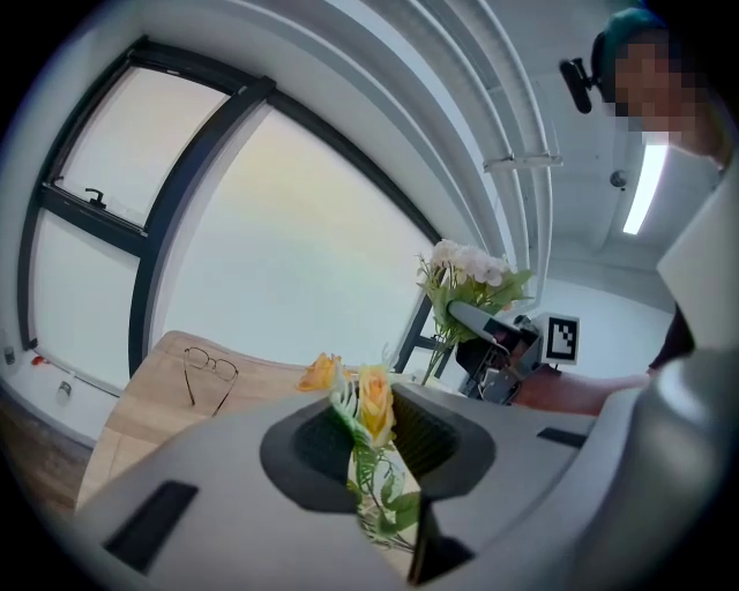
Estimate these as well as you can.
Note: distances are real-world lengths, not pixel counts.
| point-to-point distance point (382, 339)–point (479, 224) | 1.19 meters |
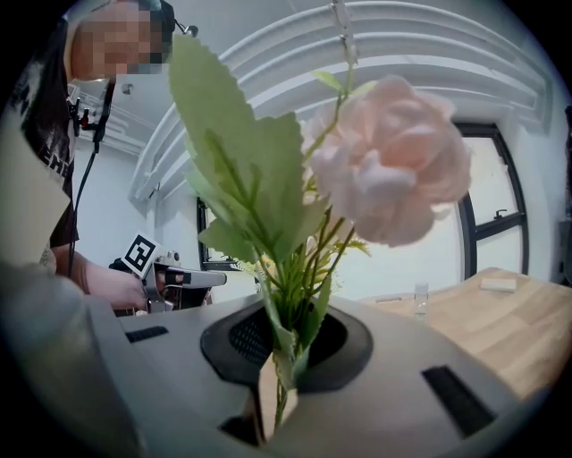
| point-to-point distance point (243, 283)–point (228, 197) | 1.33 meters |
